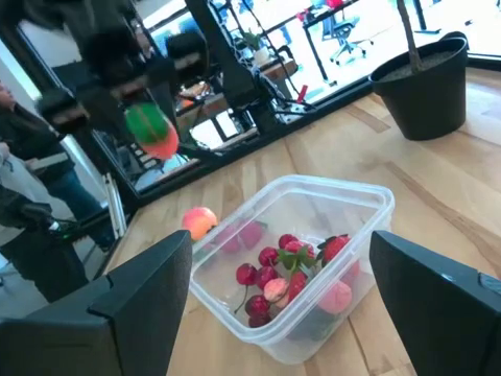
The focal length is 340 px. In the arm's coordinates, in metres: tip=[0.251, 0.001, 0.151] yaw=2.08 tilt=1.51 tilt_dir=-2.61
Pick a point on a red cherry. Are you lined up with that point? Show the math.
Red cherry: at (267, 257)
Where the gripper would land if lowered vertically: below the picture
Gap right in the picture ~ -0.069 m
Gap up in the picture ~ 0.206 m
Picture right, in the arm's axes = (cos(yaw), sin(yaw)) = (cos(2.08), sin(2.08)) = (-0.487, 0.873)
Picture up, in the arm's axes = (-sin(yaw), cos(yaw)) = (-0.873, -0.487)
Move = gap right * picture right + gap up * picture up = -0.069 * (-0.487, 0.873) + 0.206 * (-0.873, -0.487) = (-0.146, -0.161) m
Goal = tip + move = (0.251, 0.001) + (-0.146, -0.161) = (0.105, -0.160) m
Distance to move = sqrt((-0.146)**2 + (-0.161)**2) = 0.217 m
Lined up (within 0.02 m)? 0.217 >= 0.02, so no
